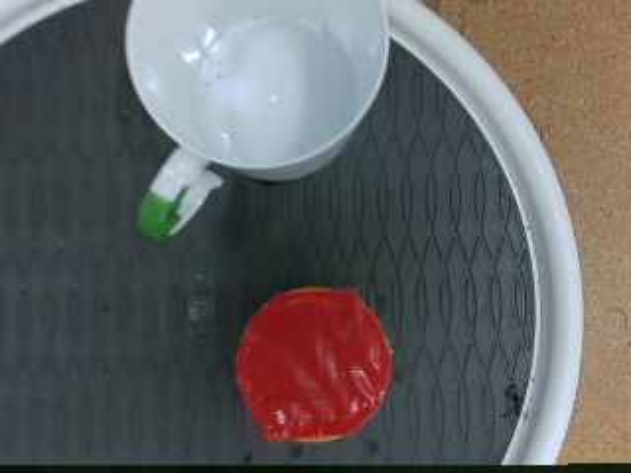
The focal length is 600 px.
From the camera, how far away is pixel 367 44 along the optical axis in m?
0.19

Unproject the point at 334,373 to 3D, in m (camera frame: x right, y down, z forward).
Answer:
(0.003, 0.045, 0.196)

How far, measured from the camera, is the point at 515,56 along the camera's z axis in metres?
0.43

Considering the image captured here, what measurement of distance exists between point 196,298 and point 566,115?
311 mm

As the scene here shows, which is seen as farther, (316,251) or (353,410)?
(316,251)

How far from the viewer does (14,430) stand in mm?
238

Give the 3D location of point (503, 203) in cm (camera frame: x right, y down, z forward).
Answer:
(7.3, -1.3, 24.7)

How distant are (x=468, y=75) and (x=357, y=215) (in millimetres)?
72

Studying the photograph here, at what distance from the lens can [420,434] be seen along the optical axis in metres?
0.24

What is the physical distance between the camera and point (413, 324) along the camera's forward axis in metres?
0.24

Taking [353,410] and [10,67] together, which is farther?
[10,67]

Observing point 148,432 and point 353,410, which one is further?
point 148,432

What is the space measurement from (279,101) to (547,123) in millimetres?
260

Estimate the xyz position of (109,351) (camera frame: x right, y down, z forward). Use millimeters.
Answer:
(-86, 46, 241)

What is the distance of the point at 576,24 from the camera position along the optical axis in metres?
0.44

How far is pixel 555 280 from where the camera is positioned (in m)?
0.24

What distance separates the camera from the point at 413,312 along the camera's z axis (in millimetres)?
243

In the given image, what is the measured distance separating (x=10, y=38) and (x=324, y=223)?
14.8 centimetres

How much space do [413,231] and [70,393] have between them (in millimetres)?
151

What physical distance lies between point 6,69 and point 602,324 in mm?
386

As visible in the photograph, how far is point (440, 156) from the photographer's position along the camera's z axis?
248 millimetres
